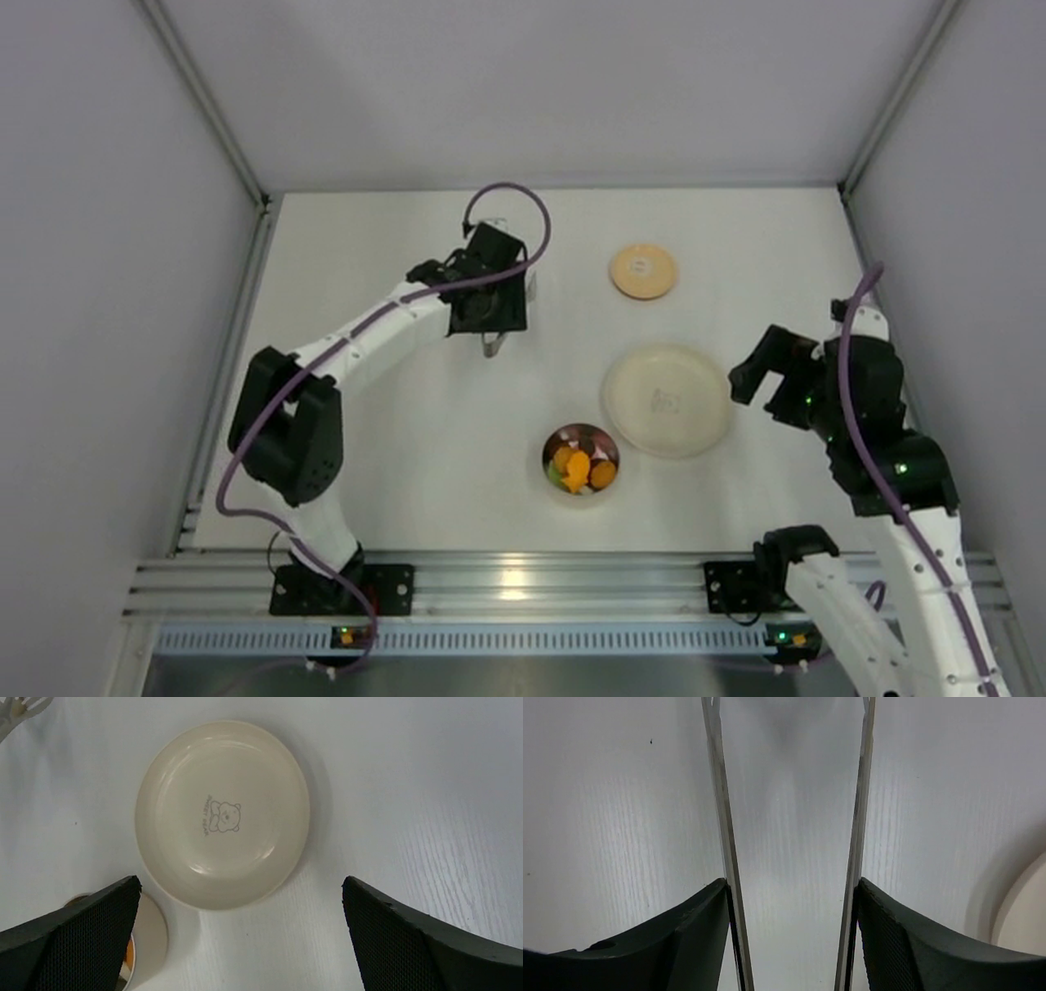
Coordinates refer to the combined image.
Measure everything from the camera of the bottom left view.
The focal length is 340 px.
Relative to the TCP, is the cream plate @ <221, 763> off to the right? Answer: No
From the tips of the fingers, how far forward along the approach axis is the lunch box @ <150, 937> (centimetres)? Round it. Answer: 7
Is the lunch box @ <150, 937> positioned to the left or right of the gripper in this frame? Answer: left
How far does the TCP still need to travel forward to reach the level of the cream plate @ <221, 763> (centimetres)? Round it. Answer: 22
